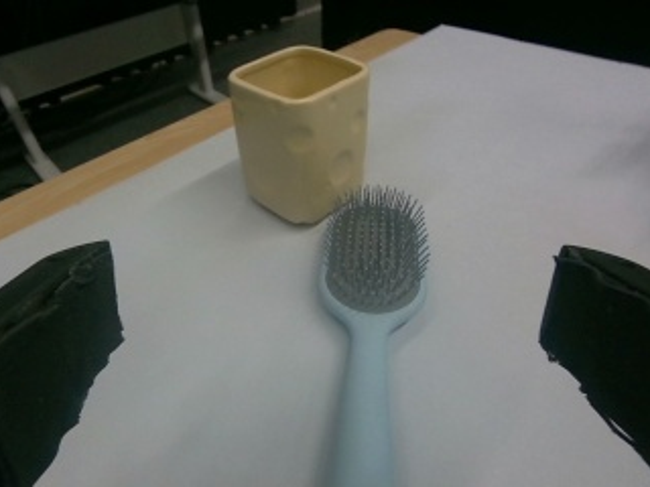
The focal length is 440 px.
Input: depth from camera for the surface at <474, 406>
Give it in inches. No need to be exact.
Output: Roughly 10 inches from the viewpoint.
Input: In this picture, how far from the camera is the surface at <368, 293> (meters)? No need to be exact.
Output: 0.28 meters.
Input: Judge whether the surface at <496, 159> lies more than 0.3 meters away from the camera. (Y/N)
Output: Y
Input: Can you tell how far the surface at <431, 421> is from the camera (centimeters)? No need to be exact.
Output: Roughly 25 centimeters from the viewpoint.
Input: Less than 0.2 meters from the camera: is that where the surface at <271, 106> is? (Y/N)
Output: N
